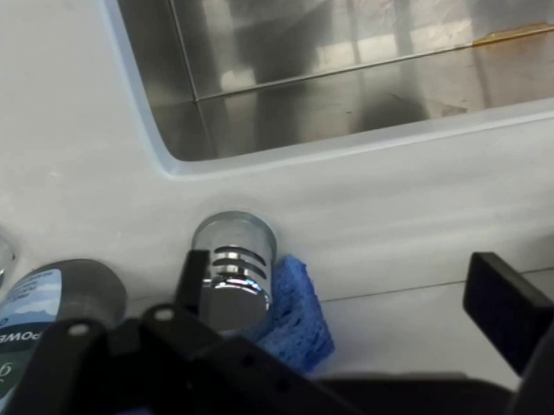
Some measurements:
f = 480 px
Q: Quick check: how far is the sink at (283, 121) from the dish soap bottle at (2, 348) in mm? Roughly is fine. Say it as you would aloud.
A: two hundred two millimetres
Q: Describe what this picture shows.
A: A black gripper is over a white countertop beside a metal sink, with a chrome slotted cap, a blue sponge and a bottle nearby.
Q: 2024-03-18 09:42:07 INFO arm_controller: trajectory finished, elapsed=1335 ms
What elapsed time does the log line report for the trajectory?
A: The log line reports an elapsed time of 1335 ms.
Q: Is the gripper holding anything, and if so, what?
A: It doesn't appear to be holding anything.
Q: Which of these two is further from the camera: the small chrome cap at (237, 270), the sink at (283, 121)?
A: the sink
Q: Compute the depth of the blue sponge at (298, 321) in camera coordinates. Report lengths in mm. Roughly is fine. Say it as you would aloud.
A: two hundred sixteen millimetres
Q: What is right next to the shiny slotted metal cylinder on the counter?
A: A blue sponge is right next to the metal cylinder.
